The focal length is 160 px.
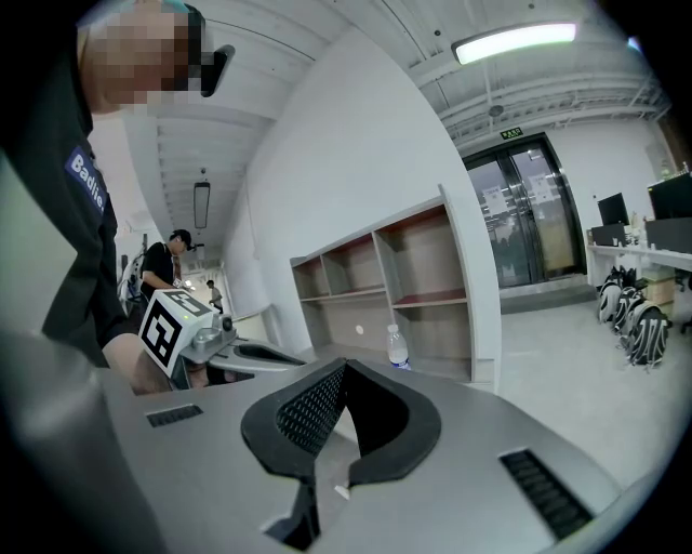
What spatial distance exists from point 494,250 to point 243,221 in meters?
4.009

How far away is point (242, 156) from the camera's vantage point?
1.520 meters

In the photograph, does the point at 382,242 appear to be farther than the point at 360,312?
No

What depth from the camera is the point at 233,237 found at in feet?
8.070

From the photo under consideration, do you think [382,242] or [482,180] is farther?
[482,180]

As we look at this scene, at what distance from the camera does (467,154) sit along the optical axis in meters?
2.051

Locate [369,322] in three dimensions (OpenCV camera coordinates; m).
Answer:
(0.108, 0.232, 0.800)

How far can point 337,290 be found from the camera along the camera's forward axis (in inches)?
30.73

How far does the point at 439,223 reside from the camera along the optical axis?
505 millimetres

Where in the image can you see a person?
(162, 266)

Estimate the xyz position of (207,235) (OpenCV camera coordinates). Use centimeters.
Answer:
(-301.3, -88.9, 280.7)

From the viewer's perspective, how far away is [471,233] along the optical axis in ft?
1.448

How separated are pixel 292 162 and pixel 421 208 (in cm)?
105.0

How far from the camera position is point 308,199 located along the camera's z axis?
3.082ft

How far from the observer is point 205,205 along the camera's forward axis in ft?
5.379

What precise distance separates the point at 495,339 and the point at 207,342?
0.730 metres

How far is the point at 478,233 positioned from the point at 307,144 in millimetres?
1084
